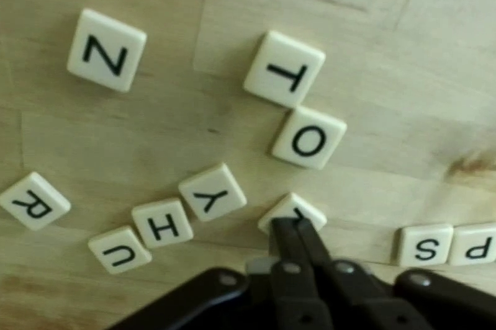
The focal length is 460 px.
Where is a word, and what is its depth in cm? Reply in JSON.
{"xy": [491, 244], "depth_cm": 17.7}
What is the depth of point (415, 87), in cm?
14.3
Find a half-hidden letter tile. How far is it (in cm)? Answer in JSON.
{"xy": [292, 205], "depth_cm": 16.5}
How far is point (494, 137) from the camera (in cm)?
15.4
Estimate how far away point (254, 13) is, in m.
0.129
